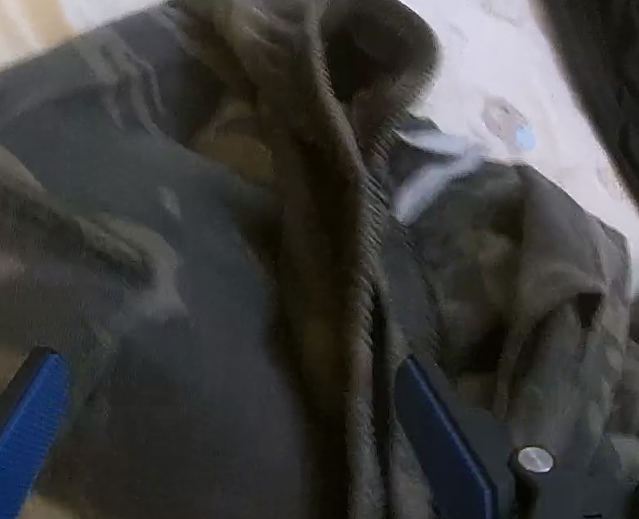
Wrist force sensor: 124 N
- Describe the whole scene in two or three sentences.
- A rumpled piece of dark, camouflage-patterned clothing fills most of the view, lying on pale fabric with a faint print. Two blue-padded gripper fingers reach in from the bottom of the picture, and something black shows in the top right corner.
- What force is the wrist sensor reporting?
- The wrist sensor is reporting a force of 124 N.
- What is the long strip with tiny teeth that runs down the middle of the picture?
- A zipper
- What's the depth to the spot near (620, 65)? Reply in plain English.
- The depth of the spot near (620, 65) is 0.460 meters.
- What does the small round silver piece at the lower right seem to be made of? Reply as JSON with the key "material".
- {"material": "metal"}
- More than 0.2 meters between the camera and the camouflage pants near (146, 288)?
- no
